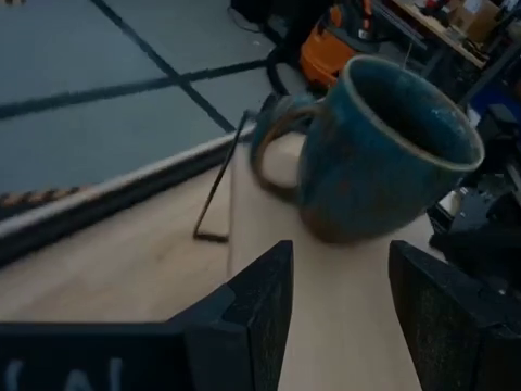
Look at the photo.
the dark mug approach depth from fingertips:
3.1 inches.
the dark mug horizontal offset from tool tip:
1.1 inches to the right.
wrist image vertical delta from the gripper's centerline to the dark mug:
0.8 inches up.
